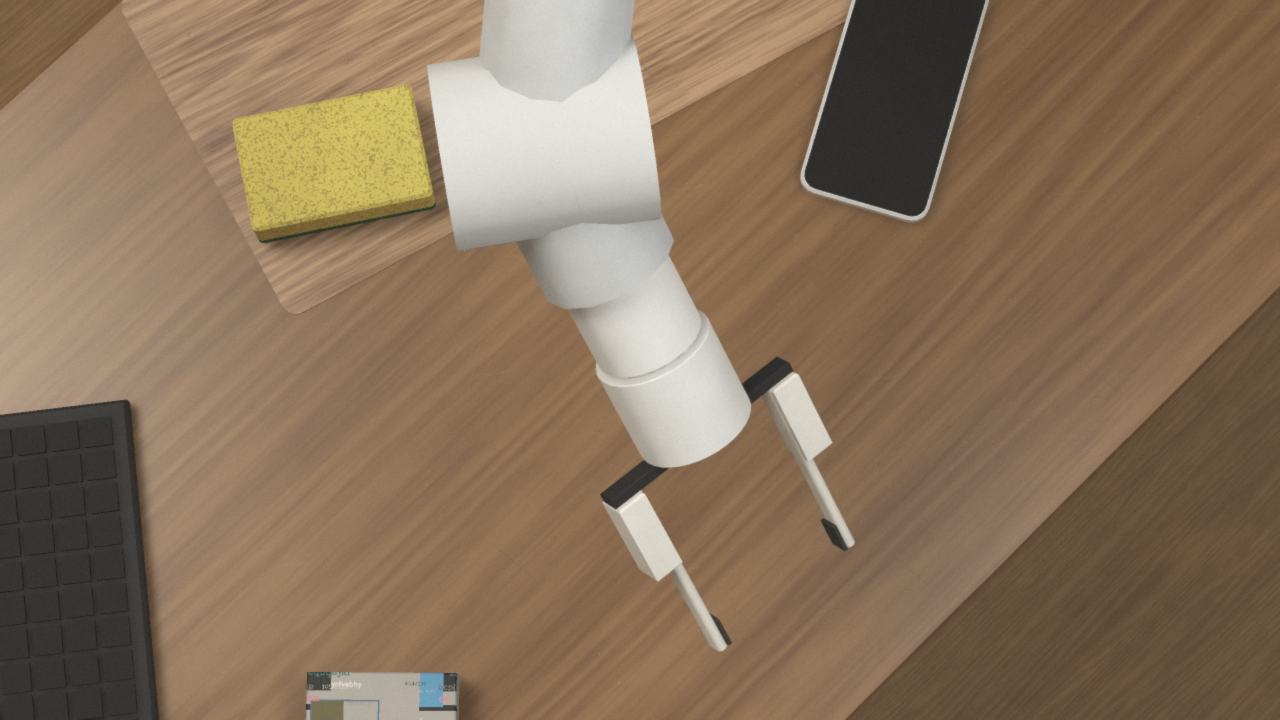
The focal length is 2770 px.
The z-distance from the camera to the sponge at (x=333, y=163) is 1.6 m.
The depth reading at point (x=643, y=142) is 1.2 m.
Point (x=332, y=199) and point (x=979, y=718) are 0.9 m apart.
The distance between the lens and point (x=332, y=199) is 1.6 m.
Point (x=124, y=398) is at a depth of 1.6 m.
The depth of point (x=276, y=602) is 1.6 m.
